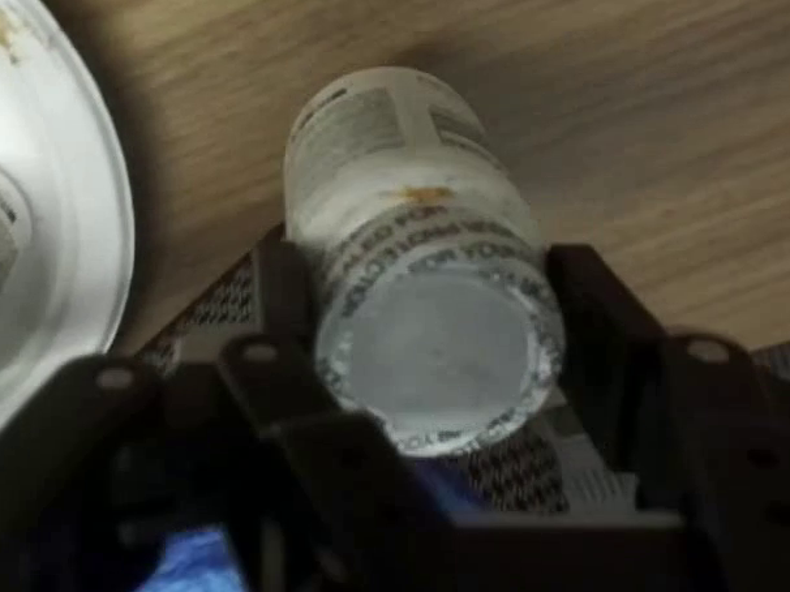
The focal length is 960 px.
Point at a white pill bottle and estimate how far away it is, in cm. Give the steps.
Pixel: (408, 217)
Opposite edges: (313, 283), (539, 233)
Apparent size = sqrt((539 - 313)**2 + (283 - 233)**2) = 231 px
Actual size ~ 3.9 cm
Depth = focal length * actual size / apparent size = 960 * 3.9 / 231 = 16.2 cm
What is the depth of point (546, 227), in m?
0.27
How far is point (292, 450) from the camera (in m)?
0.10
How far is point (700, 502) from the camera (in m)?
0.09
